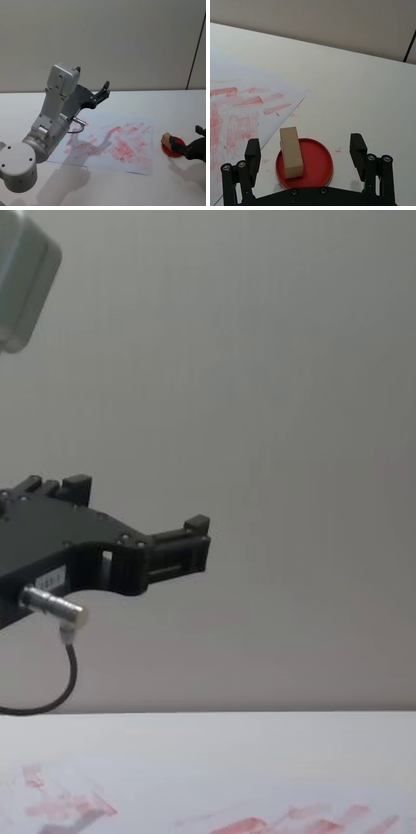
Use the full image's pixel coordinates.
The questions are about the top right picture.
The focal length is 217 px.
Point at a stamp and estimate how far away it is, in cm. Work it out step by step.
Pixel: (290, 151)
Edges: (287, 127), (295, 177)
Size in pixels = sqrt((295 - 287)^2 + (177 - 127)^2) = 51 px
Physical size: about 5.0 cm
Distance = focal length * physical size / size in pixels = 217 * 5.0 / 51 = 21.3 cm
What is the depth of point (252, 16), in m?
0.459
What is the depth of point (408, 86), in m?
0.343
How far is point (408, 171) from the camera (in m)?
0.243
